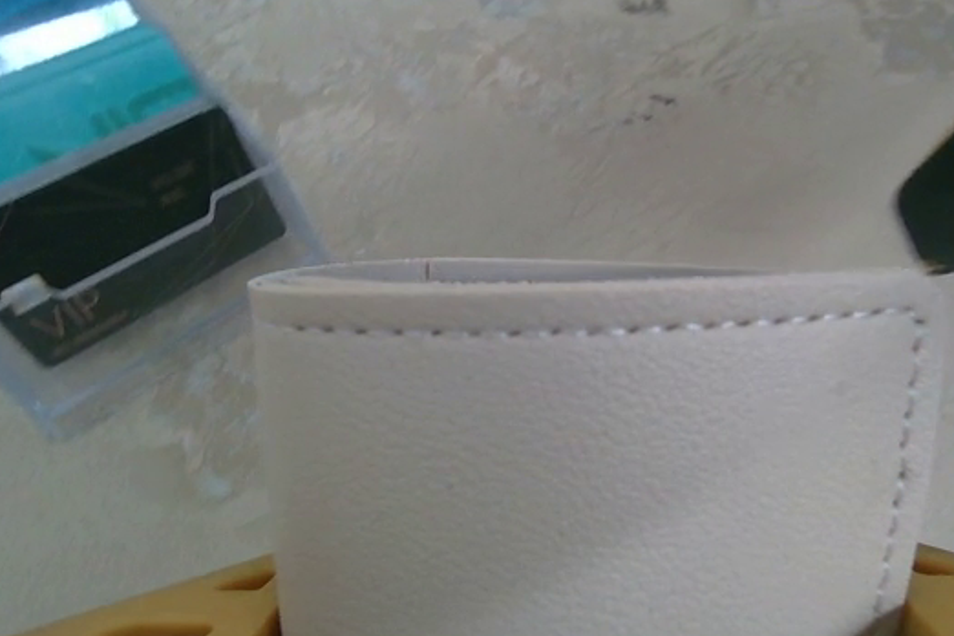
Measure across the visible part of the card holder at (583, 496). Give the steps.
Real size: about 5.8 cm
Opposite edges: (273, 505), (923, 505)
Apparent size = 923 - 273 = 650 px
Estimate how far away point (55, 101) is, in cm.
22.7
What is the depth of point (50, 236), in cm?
21.7
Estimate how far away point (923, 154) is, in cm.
34.7
